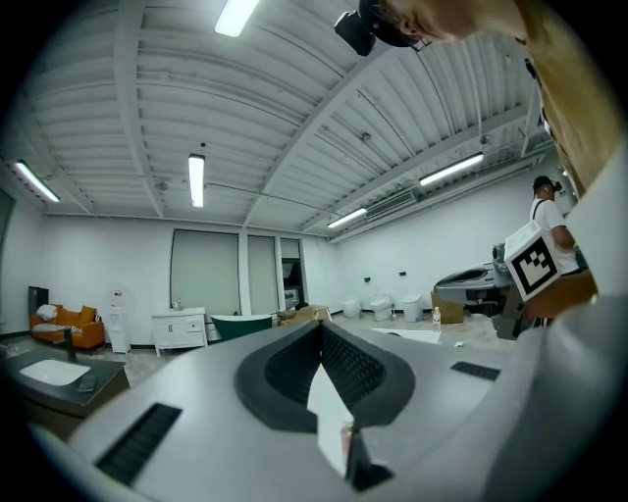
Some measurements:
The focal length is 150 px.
The distance between the camera and the surface at (224, 268) comes out to 3.11 m.
Ranking the surface at (357, 120) and the surface at (444, 218) by depth, the farther comes out as the surface at (444, 218).
For the surface at (241, 176) versus the surface at (372, 262), closer to the camera is the surface at (241, 176).
